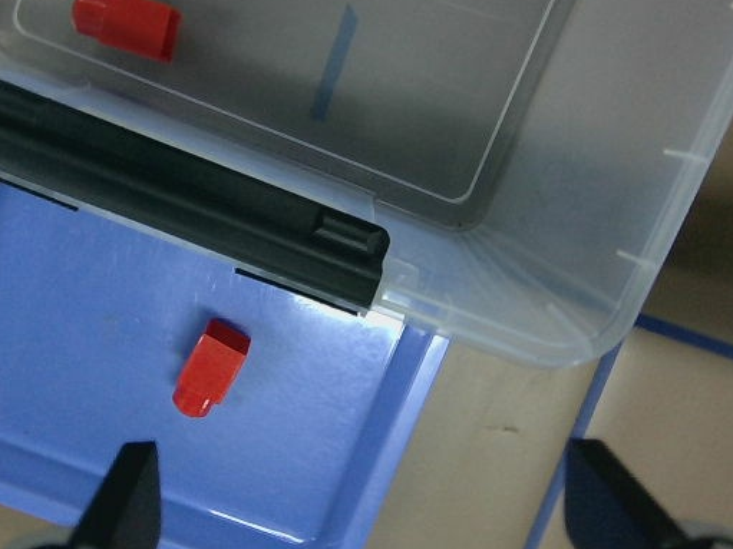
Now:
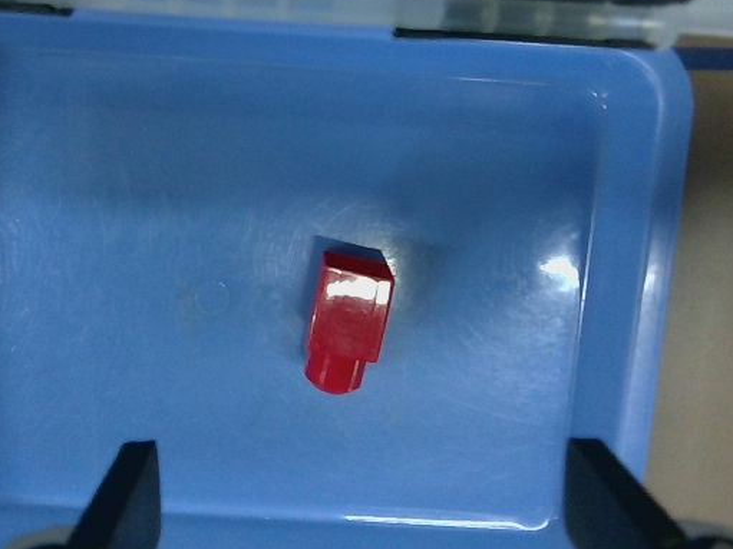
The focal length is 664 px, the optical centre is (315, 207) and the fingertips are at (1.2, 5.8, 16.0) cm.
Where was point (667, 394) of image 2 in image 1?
[409, 480]
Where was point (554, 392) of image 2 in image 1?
[337, 455]
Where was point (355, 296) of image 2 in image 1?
[216, 358]
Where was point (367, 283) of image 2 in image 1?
[227, 352]
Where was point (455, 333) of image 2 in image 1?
[283, 398]
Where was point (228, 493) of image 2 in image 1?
[99, 458]
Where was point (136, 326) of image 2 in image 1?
[70, 330]
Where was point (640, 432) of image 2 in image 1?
[376, 499]
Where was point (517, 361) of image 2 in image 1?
[317, 428]
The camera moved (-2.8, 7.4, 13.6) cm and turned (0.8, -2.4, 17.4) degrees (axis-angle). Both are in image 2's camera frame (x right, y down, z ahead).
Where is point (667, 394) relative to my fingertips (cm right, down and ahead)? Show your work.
In image 1: (409, 480)
Lens distortion: small
Without the rotation = (409, 480) rotated by (-0.8, 2.4, -17.4) degrees = (518, 448)
Disparity in x = 518 - 667 = -149 px
Pixels from centre = 518 - 315 = 203 px
Depth = (focal length × move right - pixels from centre × move ahead) / disparity = (664 × (-2.8) - 203 × 13.6) / (-149) = (-1859.2 - 2760.8) / (-149) = -4620 / (-149) = 31.0 cm
Right of the camera = (x - centre x) × depth / focal length = (667 - 315) × 31.0 / 664 = 16.4 cm
Down from the camera = (y - centre y) × depth / focal length = (394 - 207) × 31.0 / 664 = 8.7 cm
Offset = (right, down, depth) - fingertips = (16.4, 8.7, 31.0) - (1.2, 5.8, 16.0) = (15.2, 2.9, 15.0) cm
Would the fingertips close on that exact spot? no
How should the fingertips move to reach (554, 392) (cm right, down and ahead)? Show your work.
In image 1: (337, 455)
Lens distortion: small
Without the rotation = (337, 455) rotated by (-0.8, 2.4, -17.4) degrees = (440, 444)
Disparity in x = 440 - 554 = -114 px
Pixels from centre = 440 - 315 = 125 px
Depth = (focal length × move right - pixels from centre × move ahead) / disparity = (664 × (-2.8) - 125 × 13.6) / (-114) = (-1859.2 - 1700) / (-114) = -3559.2 / (-114) = 31.2 cm
Right of the camera = (x - centre x) × depth / focal length = (554 - 315) × 31.2 / 664 = 11.2 cm
Down from the camera = (y - centre y) × depth / focal length = (392 - 207) × 31.2 / 664 = 8.7 cm
Offset = (right, down, depth) - fingertips = (11.2, 8.7, 31.2) - (1.2, 5.8, 16.0) = (10.0, 2.9, 15.2) cm
Would the fingertips close on that exact spot? no
